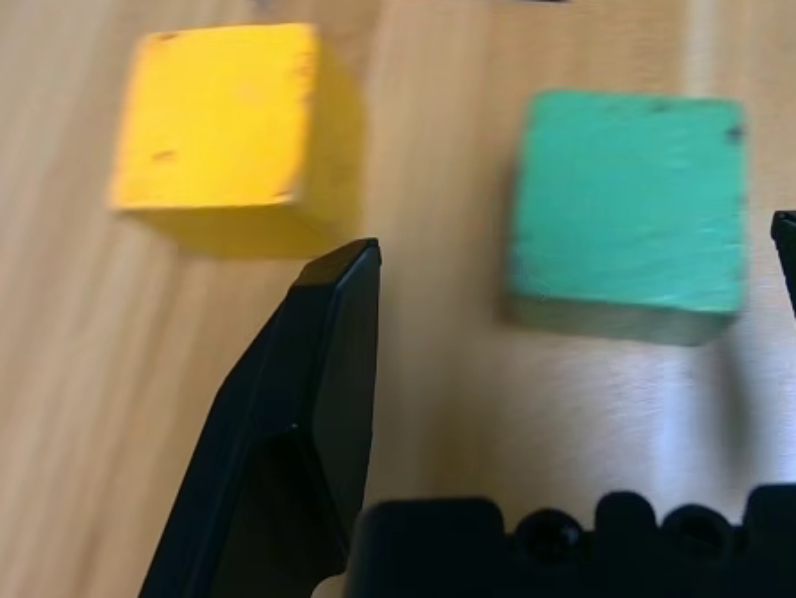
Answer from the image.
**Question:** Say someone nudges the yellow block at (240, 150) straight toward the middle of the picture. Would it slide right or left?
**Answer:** right

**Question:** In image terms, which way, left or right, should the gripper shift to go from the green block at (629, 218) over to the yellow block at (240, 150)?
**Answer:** left

